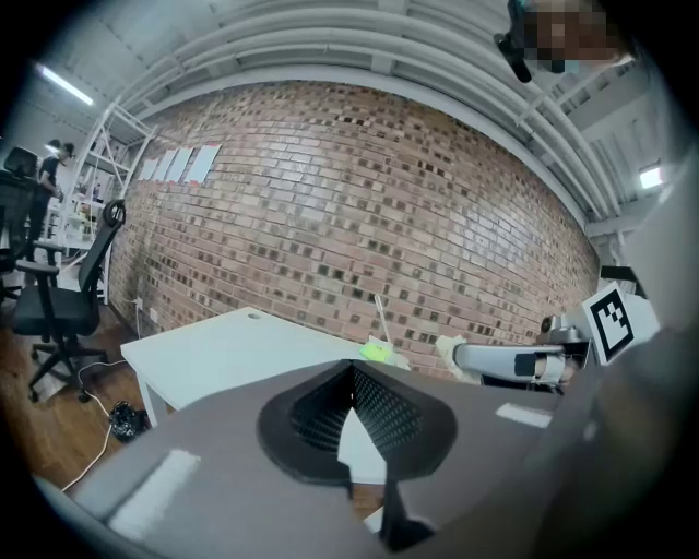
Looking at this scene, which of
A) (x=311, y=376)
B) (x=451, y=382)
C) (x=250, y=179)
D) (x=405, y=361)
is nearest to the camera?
(x=451, y=382)

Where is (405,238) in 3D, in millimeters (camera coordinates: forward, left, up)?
(773, -279, 199)

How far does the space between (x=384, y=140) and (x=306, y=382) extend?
1.120 metres

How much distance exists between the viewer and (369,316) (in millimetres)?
774

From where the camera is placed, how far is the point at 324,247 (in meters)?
0.767

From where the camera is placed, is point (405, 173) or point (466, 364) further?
point (405, 173)

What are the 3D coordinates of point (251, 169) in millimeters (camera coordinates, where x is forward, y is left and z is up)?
(757, 553, 623)

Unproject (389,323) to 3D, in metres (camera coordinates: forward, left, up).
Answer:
(0.775, -0.197, -0.220)

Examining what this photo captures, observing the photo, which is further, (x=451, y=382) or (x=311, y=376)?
(x=311, y=376)

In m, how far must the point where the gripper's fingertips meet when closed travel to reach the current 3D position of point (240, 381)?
0.359

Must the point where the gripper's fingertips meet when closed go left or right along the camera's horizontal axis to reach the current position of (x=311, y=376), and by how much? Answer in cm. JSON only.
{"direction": "left", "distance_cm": 3.0}

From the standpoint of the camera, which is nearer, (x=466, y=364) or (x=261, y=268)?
(x=466, y=364)

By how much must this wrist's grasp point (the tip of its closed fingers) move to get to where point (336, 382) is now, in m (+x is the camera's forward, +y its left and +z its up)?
(-0.017, 0.015, -0.012)

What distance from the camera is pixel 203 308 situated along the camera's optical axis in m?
0.762

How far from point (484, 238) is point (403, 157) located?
652mm

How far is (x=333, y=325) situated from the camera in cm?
77.2

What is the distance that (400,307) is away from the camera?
2.544 ft

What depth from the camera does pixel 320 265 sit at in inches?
30.22

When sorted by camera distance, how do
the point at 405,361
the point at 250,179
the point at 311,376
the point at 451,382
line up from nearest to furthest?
the point at 451,382, the point at 311,376, the point at 405,361, the point at 250,179

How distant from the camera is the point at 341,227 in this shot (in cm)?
76.7

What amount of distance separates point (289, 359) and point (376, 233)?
2.113ft

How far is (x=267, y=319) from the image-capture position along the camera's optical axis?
69.3cm

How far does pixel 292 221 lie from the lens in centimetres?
76.4

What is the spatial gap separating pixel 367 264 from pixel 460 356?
0.652 metres

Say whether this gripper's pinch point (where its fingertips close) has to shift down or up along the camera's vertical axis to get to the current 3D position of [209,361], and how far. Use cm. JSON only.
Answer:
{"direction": "down", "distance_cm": 14.9}

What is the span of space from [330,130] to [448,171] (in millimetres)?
728

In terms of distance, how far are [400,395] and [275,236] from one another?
842 mm
